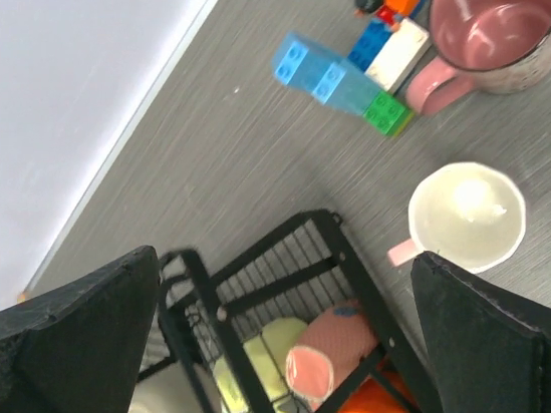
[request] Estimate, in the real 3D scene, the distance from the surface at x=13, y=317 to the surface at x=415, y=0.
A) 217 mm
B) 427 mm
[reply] B)
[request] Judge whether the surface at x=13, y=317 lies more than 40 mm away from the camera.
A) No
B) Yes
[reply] B)
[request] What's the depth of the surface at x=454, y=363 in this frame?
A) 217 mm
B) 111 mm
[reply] B)
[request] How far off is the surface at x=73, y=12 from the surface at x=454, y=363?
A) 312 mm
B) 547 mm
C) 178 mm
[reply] B)
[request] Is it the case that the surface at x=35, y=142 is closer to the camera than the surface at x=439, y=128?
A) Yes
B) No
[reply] B)
